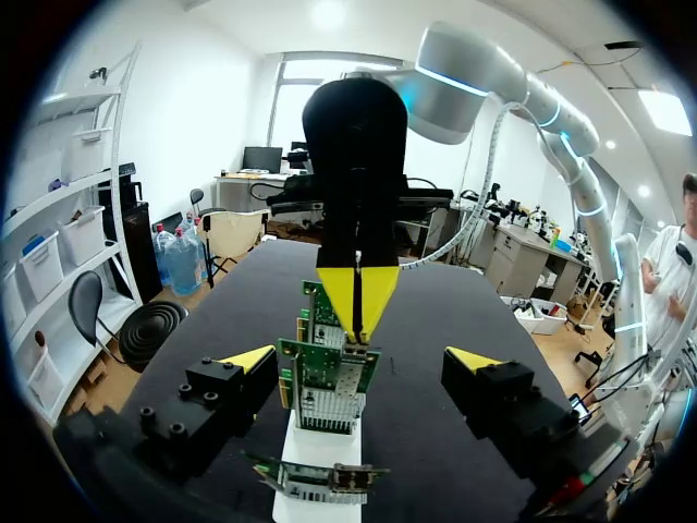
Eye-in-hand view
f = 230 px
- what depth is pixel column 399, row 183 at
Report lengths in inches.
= 6.3
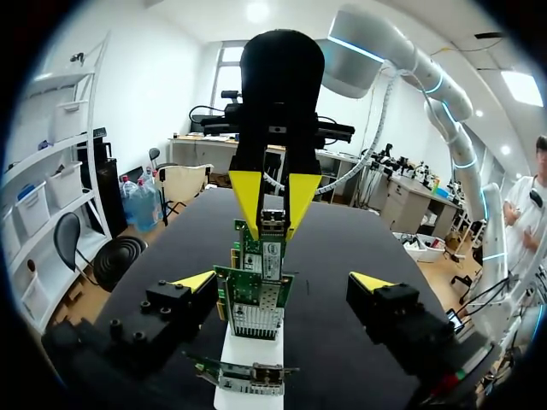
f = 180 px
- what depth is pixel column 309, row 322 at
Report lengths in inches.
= 9.5
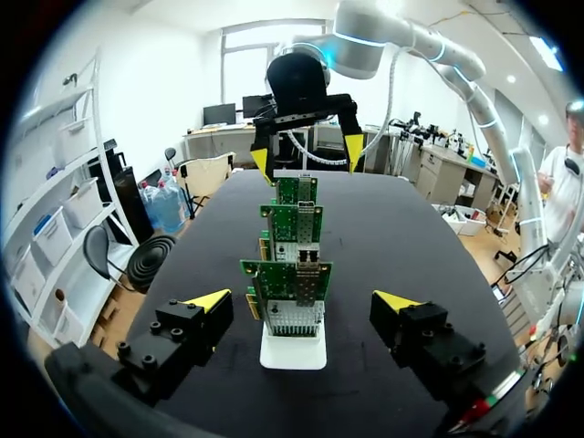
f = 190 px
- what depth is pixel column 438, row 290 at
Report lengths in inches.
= 10.5
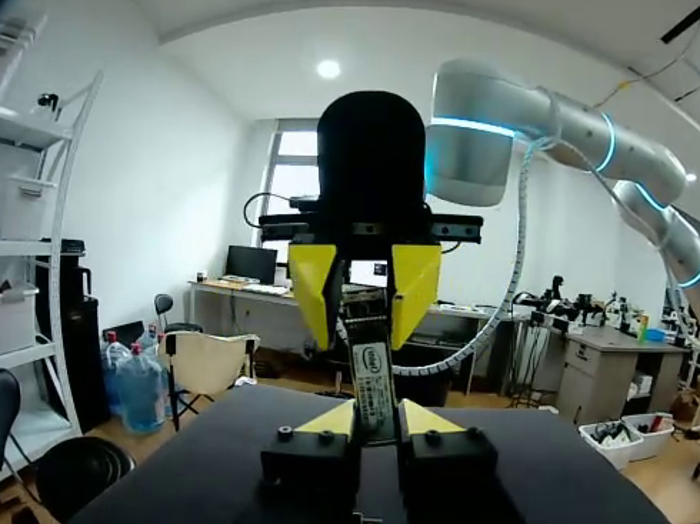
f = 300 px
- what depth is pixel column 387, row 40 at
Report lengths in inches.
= 65.1
